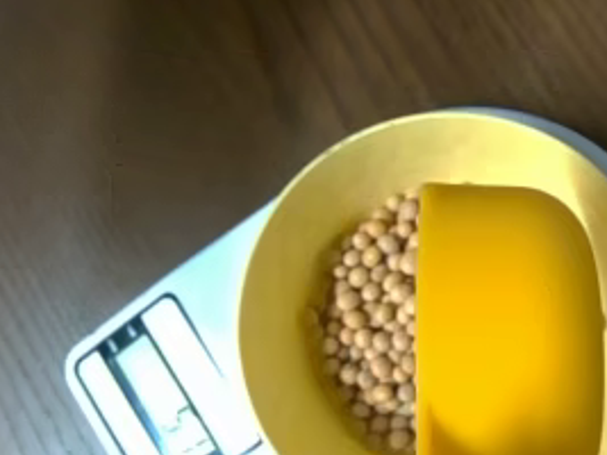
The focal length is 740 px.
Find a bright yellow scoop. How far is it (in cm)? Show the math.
Location: (512, 360)
Endpoints: (420, 358), (604, 360)
Span in pixels = √((604 - 420)² + (360 - 358)²) = 184 px
Physical span ≈ 2.9 cm
Depth = focal length · physical span / span in pixels = 740 · 2.9 / 184 = 11.7 cm
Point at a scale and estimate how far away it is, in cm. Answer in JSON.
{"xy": [153, 369], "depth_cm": 28.1}
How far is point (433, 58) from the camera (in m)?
0.29
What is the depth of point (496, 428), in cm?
10.9
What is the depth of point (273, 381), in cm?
21.7
